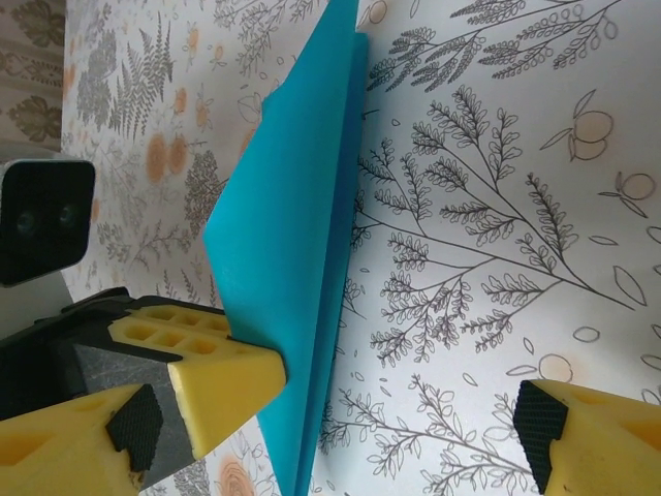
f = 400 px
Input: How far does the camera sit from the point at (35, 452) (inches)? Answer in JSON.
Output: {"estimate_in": 2.5}
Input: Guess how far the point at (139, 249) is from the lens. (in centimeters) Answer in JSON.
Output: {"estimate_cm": 35.0}
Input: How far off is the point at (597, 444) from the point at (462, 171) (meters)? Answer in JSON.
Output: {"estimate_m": 0.093}
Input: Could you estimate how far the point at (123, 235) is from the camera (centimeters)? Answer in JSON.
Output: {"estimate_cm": 38.1}
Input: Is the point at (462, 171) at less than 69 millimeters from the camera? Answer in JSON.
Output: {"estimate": false}
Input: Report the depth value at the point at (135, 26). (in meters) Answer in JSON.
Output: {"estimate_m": 0.366}
